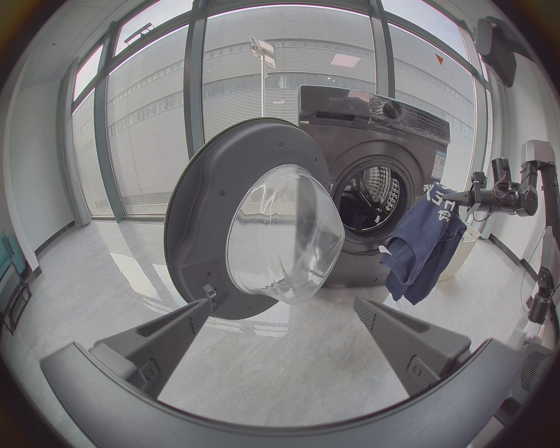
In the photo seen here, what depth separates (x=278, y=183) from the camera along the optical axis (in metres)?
0.256

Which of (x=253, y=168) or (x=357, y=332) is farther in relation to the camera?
(x=357, y=332)

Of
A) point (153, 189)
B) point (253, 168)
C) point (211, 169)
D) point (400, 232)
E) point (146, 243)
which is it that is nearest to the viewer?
point (211, 169)

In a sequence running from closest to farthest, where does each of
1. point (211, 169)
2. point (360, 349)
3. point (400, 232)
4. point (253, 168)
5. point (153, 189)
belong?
point (211, 169), point (253, 168), point (400, 232), point (360, 349), point (153, 189)

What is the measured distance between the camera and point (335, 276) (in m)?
0.674

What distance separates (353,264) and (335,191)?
34.6 centimetres

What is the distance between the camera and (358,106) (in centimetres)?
34.7

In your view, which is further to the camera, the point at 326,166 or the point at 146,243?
the point at 146,243

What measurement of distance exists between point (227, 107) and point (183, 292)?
1.321 m

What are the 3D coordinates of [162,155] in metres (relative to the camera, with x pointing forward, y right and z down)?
(1.123, -1.097, -0.637)

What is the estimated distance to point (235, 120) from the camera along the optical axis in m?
1.040

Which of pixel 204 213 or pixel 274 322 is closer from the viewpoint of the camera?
pixel 204 213

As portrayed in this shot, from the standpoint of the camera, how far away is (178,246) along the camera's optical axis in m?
0.174

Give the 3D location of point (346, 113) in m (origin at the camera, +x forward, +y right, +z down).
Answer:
(0.358, 0.192, -0.317)

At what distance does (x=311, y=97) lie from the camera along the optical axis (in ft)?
1.165

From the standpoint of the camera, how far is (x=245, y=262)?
9.89 inches

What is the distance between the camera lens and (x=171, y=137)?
1038mm

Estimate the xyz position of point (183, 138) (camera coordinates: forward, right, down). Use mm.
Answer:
(1041, -811, -711)

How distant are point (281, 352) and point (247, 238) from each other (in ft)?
1.683

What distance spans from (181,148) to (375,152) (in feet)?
4.612

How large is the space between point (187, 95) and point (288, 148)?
1207 millimetres

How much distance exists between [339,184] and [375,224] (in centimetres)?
30.7

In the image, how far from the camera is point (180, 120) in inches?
37.85
